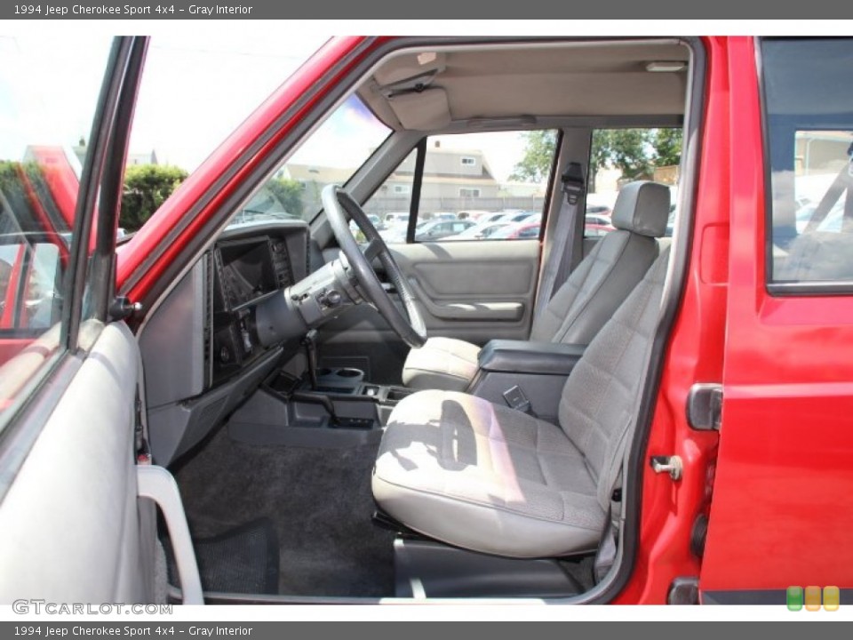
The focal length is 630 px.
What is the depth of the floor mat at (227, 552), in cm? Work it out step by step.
Edge pixels: (166, 556), (279, 556)
Real span ~ 34.4 cm
Span in pixels = 279 - 166 = 113 px
Distance from the camera = focal length * real span / span in pixels = 630 * 34.4 / 113 = 191.8 cm
